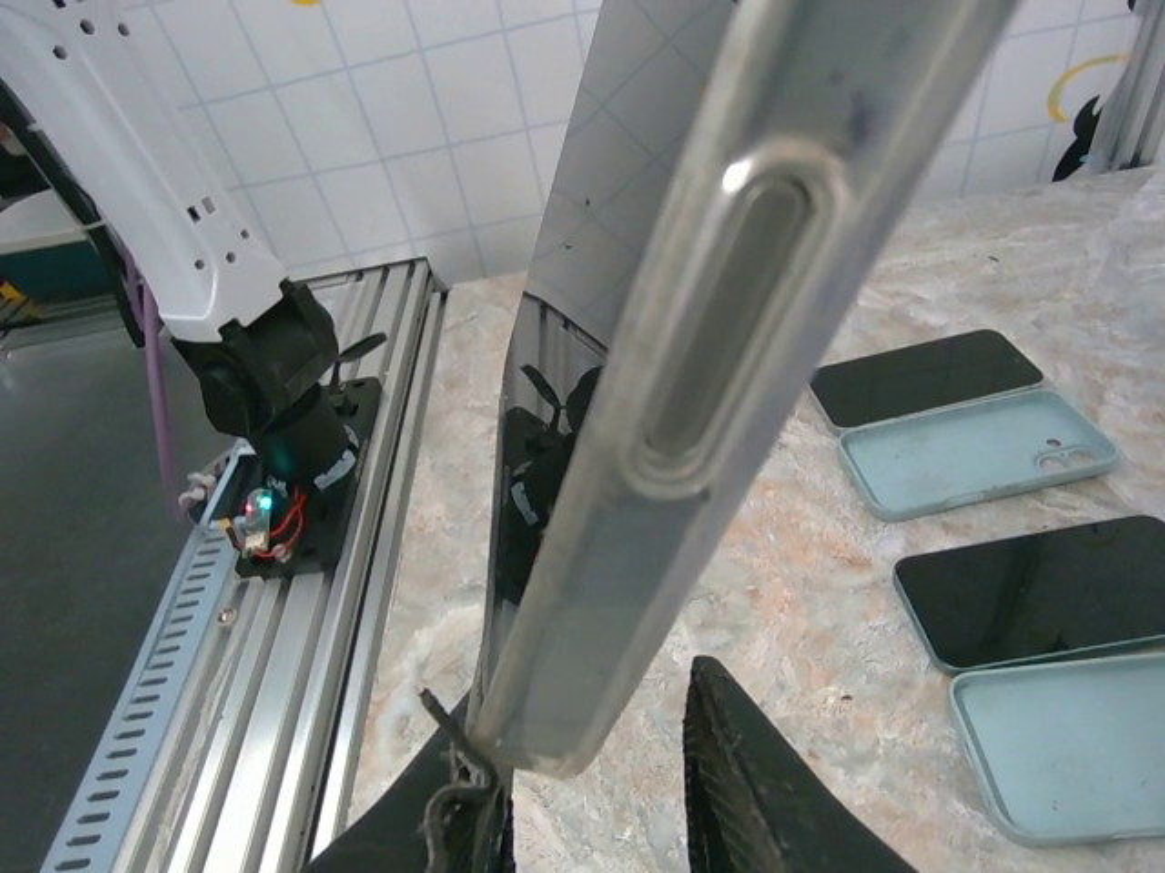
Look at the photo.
Query: Would the phone case near (943, 459) appear on the right or left if this photo were shown mirrored?
Result: left
Query: If this image were projected onto a see-through screen, is the black phone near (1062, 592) on the right or left for viewers behind the screen?
Result: left
